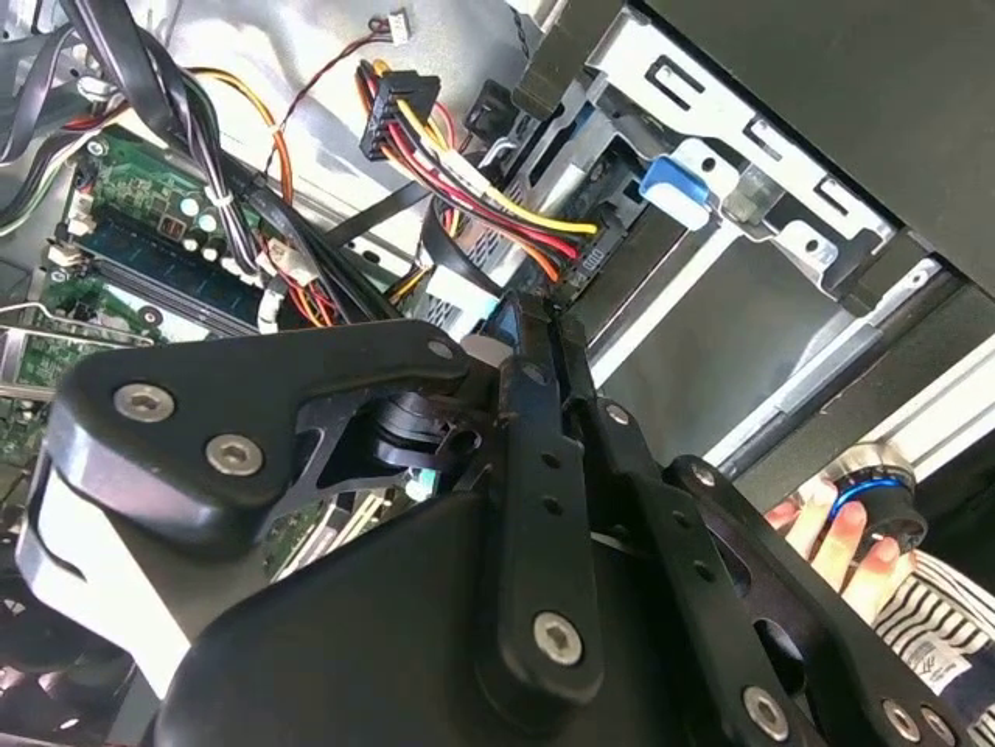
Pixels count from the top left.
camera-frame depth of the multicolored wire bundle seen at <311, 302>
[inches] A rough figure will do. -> I'd say 10in.
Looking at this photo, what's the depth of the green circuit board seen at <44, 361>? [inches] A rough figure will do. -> Approximately 13in.
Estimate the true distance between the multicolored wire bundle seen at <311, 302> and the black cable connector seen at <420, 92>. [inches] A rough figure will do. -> Roughly 5in.
